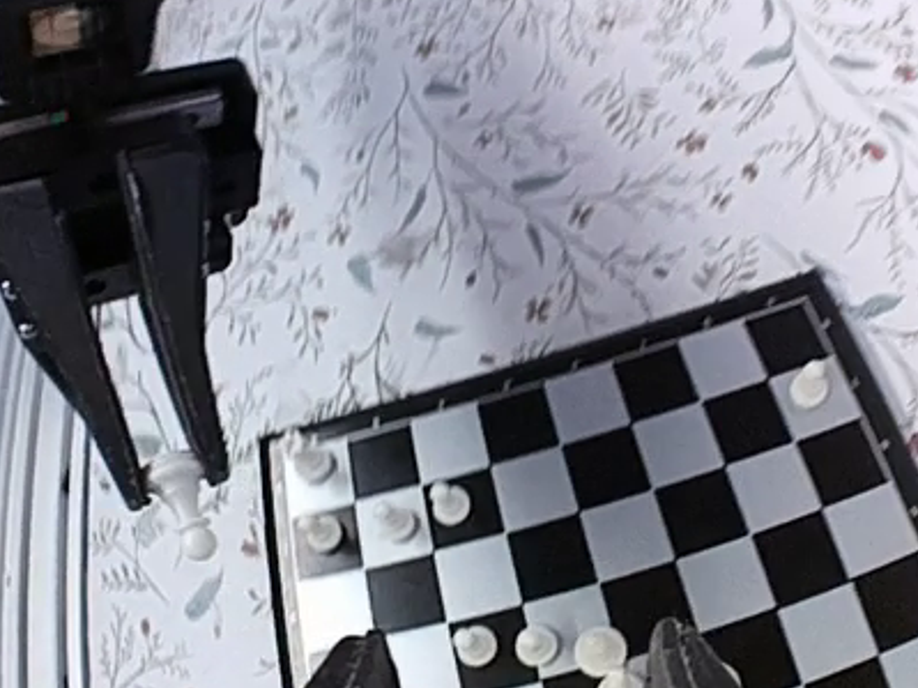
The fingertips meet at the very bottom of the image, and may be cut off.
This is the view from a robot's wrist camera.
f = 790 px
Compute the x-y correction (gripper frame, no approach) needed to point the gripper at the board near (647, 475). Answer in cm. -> right by 5.8, then down by 12.5
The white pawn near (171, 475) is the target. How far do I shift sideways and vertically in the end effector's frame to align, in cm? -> left by 7.6, then down by 2.3
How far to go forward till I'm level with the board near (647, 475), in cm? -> 18.4
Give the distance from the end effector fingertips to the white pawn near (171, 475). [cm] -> 10.1
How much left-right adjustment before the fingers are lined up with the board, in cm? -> right by 5.8
